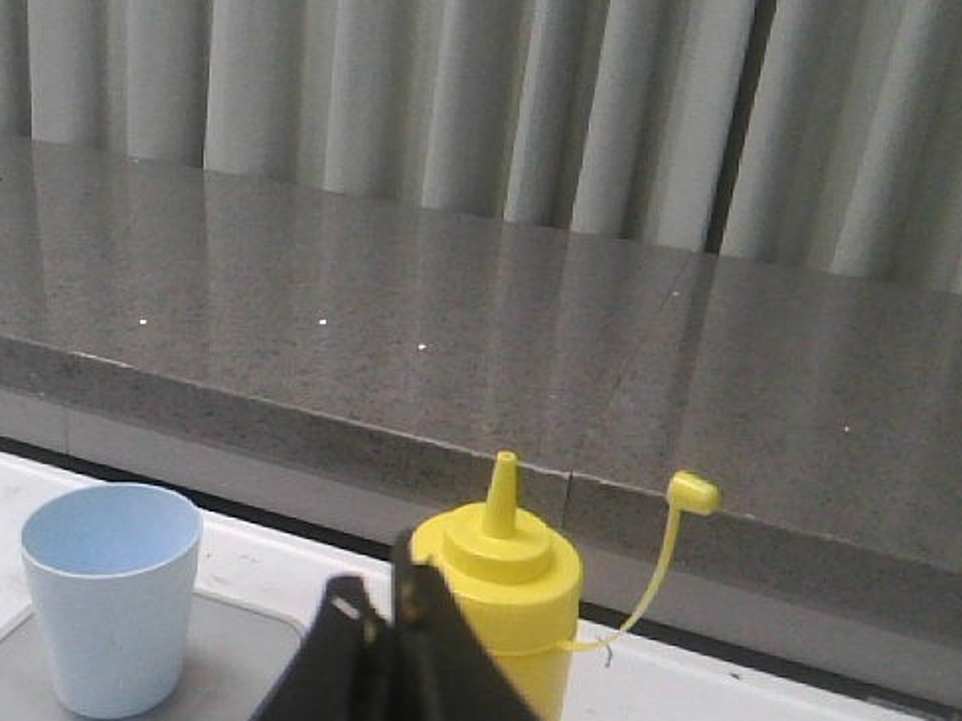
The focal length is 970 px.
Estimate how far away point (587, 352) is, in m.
0.758
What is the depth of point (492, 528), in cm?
33.8
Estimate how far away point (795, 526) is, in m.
0.524
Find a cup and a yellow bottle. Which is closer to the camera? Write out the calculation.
Cup: pixel (113, 546), depth ≈ 44.6 cm
Yellow bottle: pixel (514, 571), depth ≈ 32.6 cm
Compare the depths: 32.6 < 44.6
Answer: yellow bottle
